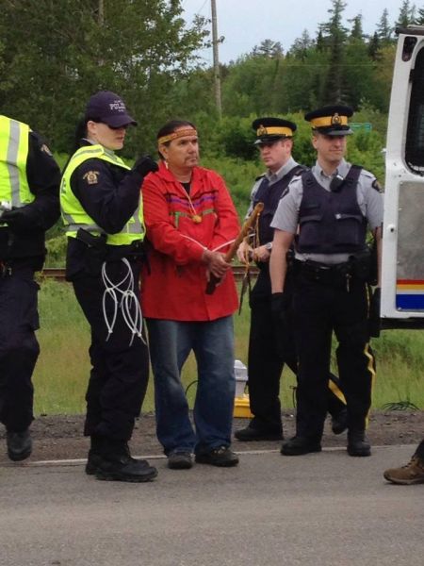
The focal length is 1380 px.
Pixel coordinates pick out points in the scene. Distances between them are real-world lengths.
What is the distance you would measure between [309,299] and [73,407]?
3069 mm

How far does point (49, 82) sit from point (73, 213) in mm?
22343

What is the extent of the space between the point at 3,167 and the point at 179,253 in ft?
3.42

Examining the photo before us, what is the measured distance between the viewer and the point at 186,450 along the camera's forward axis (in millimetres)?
7477

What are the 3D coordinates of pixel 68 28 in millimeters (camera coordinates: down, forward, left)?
(-5349, 29047, 3027)

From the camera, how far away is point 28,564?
534cm

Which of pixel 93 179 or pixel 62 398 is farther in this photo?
pixel 62 398

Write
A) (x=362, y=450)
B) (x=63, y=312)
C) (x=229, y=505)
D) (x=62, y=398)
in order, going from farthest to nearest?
1. (x=63, y=312)
2. (x=62, y=398)
3. (x=362, y=450)
4. (x=229, y=505)

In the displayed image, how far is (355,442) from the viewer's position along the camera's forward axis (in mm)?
7707

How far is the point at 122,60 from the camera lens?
28.1 m

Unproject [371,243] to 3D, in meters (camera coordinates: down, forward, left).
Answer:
(-0.23, 8.02, -0.93)

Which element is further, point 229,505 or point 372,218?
point 372,218

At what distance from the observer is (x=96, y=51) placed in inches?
1101

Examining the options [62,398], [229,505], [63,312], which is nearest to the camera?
[229,505]

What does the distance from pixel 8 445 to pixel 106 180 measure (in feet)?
5.11

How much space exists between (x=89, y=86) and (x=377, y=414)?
19646 mm

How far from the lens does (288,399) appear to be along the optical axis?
1051 cm

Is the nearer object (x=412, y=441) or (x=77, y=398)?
(x=412, y=441)

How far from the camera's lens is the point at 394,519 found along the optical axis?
602 cm

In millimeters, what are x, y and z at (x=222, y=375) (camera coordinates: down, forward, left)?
(509, 7566, -59)

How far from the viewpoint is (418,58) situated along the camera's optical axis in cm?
680

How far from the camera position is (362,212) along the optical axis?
768 cm

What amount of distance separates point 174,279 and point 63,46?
22375mm
